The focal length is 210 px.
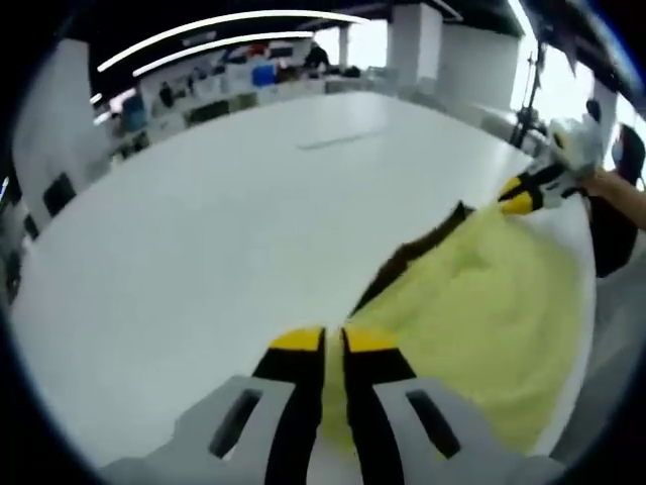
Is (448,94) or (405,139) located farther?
(448,94)

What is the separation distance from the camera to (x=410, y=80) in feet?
10.294

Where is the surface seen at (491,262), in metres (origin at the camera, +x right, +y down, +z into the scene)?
(0.167, 0.026, 0.177)

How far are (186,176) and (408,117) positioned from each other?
0.671 metres

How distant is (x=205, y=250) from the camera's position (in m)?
0.209

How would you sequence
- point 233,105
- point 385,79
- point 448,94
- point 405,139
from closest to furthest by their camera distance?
point 405,139 → point 385,79 → point 233,105 → point 448,94

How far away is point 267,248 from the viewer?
0.695ft

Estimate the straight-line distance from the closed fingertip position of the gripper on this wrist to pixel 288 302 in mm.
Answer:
56

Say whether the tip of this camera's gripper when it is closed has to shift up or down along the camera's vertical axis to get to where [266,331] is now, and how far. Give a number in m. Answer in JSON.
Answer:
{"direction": "down", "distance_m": 0.023}

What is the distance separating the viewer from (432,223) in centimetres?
23.5

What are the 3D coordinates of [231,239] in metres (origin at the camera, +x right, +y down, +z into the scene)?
(-0.109, 0.003, 0.220)

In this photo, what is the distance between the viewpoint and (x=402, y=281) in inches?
6.43

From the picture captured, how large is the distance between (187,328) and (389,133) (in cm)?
52.8

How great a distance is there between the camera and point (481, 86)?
8.534 feet

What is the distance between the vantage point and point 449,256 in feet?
0.598

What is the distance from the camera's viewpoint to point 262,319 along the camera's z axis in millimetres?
158

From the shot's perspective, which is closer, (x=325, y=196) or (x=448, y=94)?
(x=325, y=196)

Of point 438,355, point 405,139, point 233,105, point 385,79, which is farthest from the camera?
point 233,105

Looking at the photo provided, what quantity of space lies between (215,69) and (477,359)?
631.7cm

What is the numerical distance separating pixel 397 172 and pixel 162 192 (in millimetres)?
424

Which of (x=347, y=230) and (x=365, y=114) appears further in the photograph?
(x=365, y=114)

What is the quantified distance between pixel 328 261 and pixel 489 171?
0.409m

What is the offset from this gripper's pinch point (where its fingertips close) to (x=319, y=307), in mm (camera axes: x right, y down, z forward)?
(-6, 6, 42)

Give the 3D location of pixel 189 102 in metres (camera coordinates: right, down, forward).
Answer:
(-1.532, -1.458, 1.615)

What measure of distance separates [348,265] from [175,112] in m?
2.223

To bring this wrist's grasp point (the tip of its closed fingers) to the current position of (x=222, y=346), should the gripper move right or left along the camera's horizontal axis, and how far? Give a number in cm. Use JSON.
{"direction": "left", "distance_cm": 8.2}

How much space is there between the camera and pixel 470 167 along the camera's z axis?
358mm
